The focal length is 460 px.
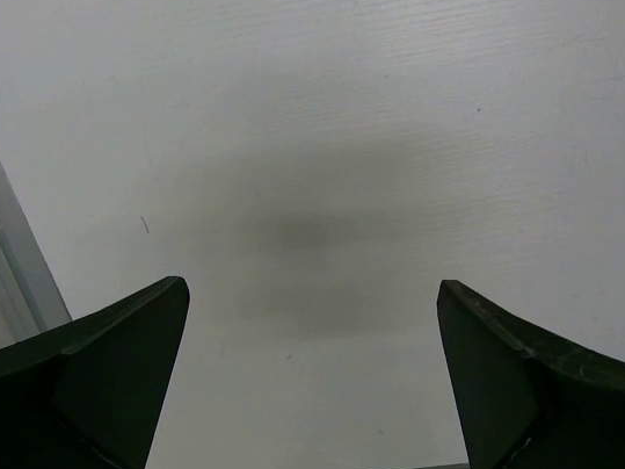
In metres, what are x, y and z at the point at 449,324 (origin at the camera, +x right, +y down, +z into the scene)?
(0.041, 0.027, 0.135)

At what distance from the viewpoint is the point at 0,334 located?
38.2 centimetres

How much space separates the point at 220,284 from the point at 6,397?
254 mm

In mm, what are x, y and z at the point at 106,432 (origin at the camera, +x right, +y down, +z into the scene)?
(-45, 43, 100)

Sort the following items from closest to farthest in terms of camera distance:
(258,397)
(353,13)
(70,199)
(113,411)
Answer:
1. (113,411)
2. (353,13)
3. (70,199)
4. (258,397)

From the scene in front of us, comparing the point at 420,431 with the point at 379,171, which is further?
the point at 420,431

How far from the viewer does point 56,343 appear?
3.60 inches

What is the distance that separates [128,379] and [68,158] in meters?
0.229

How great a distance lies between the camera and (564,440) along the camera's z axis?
0.068 meters

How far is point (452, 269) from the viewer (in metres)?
0.308

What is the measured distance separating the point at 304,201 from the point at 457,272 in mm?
115

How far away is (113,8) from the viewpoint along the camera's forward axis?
0.842 ft

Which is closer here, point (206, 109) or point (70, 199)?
point (206, 109)

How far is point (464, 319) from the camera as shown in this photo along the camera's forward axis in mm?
120

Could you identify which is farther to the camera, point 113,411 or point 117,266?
point 117,266

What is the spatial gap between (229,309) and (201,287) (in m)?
0.026

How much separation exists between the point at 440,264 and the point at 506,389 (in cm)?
22.2

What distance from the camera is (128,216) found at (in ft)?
1.006

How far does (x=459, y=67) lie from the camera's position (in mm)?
257

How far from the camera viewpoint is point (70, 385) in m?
0.087

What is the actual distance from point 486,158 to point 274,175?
132 mm

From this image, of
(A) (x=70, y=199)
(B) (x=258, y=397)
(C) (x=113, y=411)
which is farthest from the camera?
(B) (x=258, y=397)

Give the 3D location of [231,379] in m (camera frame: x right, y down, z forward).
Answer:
(-0.063, 0.113, 0.357)
